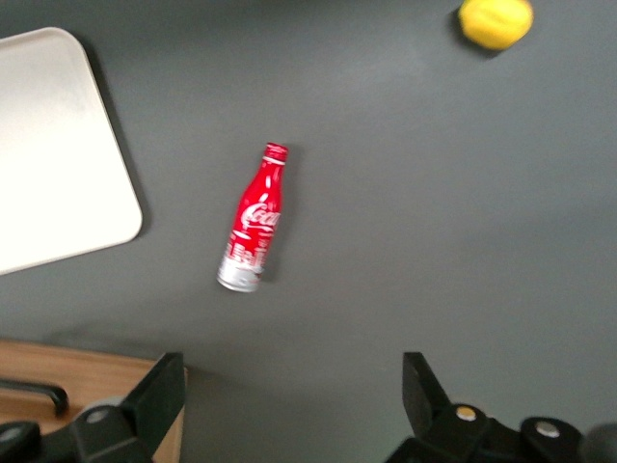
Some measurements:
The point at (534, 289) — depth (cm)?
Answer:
51.1
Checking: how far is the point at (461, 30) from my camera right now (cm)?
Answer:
44.5
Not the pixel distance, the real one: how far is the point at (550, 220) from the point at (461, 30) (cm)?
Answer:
27.1
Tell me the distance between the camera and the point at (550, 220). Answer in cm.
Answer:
49.2
